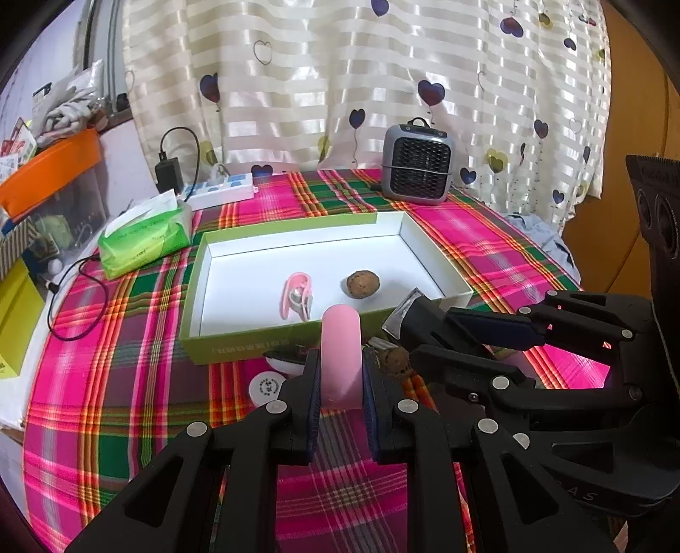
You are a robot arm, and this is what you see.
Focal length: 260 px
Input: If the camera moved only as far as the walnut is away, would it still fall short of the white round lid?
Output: no
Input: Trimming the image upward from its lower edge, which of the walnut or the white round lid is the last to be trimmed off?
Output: the walnut
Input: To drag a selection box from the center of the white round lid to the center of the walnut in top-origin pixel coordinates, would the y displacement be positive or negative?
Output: negative
